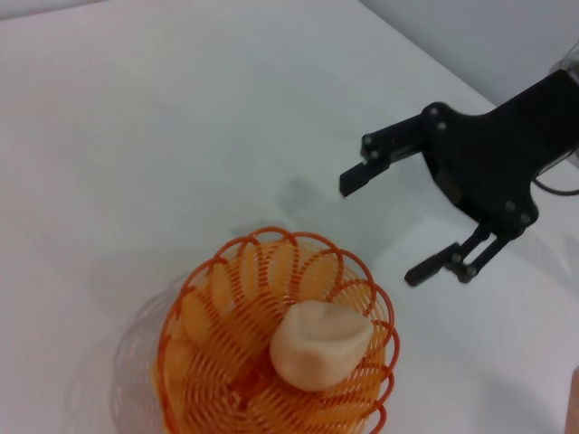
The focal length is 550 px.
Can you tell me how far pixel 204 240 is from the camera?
15.79 inches

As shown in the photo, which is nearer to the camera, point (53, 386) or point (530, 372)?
point (53, 386)

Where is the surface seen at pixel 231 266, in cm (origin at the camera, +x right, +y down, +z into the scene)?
(-3.3, 3.0, 34.8)

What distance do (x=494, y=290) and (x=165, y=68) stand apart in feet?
1.23

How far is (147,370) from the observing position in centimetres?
31.8

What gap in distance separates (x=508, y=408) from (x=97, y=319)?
319 millimetres

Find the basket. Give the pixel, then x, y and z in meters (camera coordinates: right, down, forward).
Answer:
(181, 362), at (-0.058, 0.081, 0.315)

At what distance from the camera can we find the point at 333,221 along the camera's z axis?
1.595 ft

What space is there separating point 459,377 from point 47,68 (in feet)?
1.33

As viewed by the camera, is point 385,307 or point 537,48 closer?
point 385,307

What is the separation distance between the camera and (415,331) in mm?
443

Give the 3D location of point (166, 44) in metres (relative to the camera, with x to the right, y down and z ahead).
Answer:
(-0.114, -0.171, 0.542)

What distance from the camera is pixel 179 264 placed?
1.235 ft

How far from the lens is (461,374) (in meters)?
0.43

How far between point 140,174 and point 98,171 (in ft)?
0.10

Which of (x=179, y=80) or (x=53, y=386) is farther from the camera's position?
(x=179, y=80)

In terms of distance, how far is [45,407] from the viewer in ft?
0.92

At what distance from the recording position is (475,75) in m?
0.86
